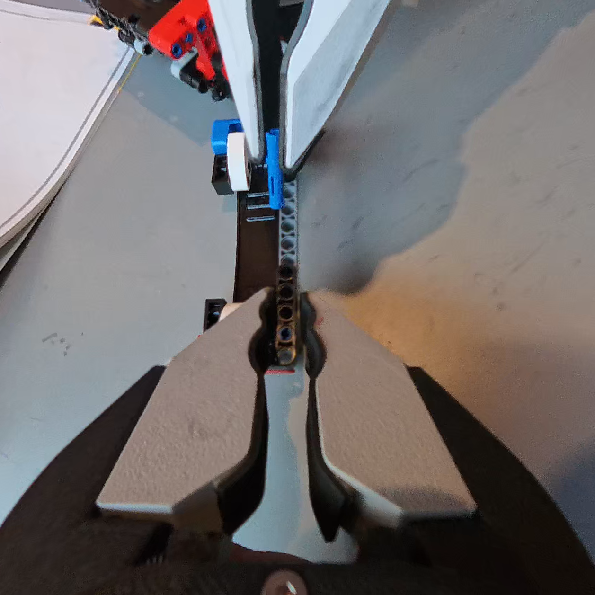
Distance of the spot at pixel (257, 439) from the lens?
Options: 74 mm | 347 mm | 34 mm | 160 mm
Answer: 74 mm
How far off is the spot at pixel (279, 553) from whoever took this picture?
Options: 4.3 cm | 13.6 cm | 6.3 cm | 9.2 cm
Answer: 13.6 cm
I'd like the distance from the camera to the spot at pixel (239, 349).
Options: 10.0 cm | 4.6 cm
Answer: 10.0 cm
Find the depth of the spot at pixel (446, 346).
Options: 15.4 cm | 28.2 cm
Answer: 15.4 cm
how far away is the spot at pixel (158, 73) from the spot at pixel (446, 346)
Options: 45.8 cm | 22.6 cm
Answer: 22.6 cm
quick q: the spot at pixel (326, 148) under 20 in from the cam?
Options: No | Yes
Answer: Yes
